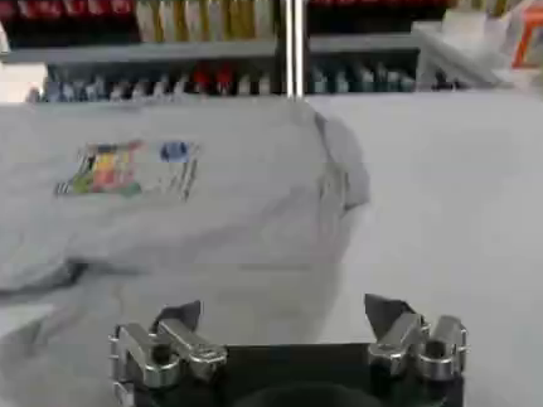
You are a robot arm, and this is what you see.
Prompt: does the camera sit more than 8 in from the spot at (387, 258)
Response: yes

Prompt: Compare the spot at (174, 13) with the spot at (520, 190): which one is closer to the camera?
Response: the spot at (520, 190)

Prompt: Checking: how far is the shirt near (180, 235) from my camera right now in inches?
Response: 14.5 in

